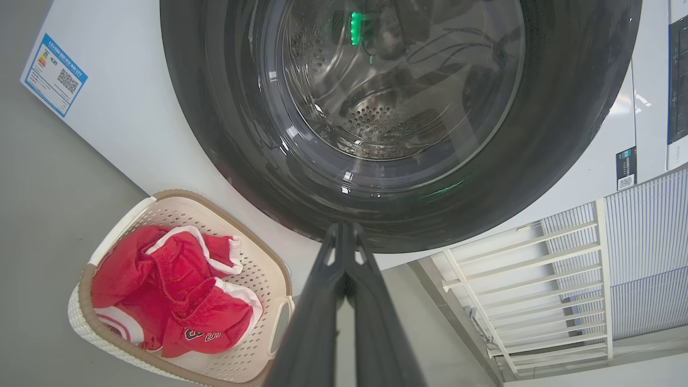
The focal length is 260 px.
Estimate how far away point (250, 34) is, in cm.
30.5
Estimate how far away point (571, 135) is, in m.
0.296
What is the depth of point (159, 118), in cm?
38.7
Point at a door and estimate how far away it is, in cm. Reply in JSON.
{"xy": [215, 135], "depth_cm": 35.7}
